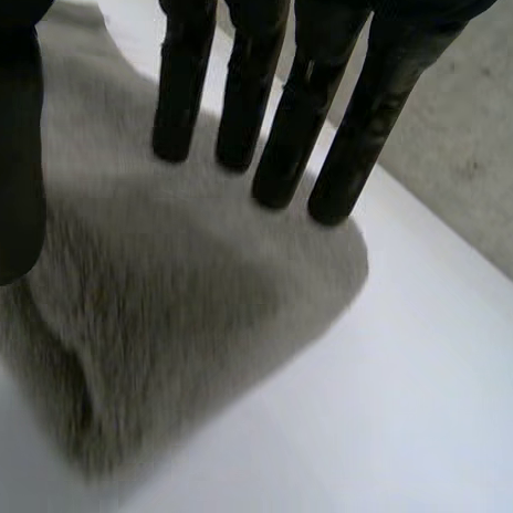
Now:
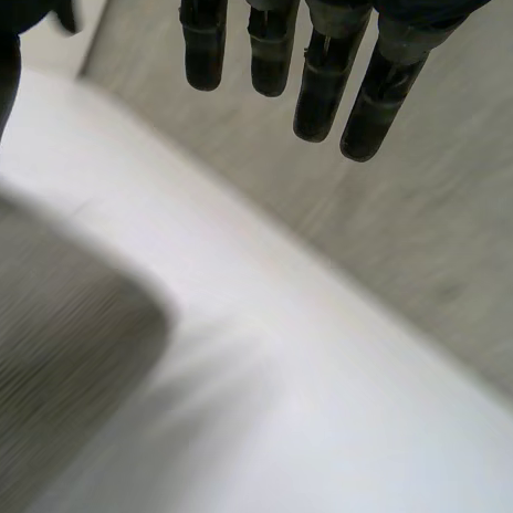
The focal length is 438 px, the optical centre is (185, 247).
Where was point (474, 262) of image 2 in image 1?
[509, 137]
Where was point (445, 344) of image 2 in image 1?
[463, 220]
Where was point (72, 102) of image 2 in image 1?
out of view
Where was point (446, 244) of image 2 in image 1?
[482, 119]
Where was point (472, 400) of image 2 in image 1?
[481, 268]
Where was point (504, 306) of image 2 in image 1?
out of view
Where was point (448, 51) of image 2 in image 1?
out of view
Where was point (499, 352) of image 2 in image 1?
out of view
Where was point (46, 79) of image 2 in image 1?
out of view
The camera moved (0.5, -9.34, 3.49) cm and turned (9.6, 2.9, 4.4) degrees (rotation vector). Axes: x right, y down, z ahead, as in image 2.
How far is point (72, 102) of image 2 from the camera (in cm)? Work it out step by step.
Same point in image 1: out of view, so can't triangulate
Depth by eye ≈ 78.6 cm
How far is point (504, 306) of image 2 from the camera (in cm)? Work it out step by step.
Same point in image 1: out of view, so can't triangulate
Depth by eye ≈ 53.4 cm
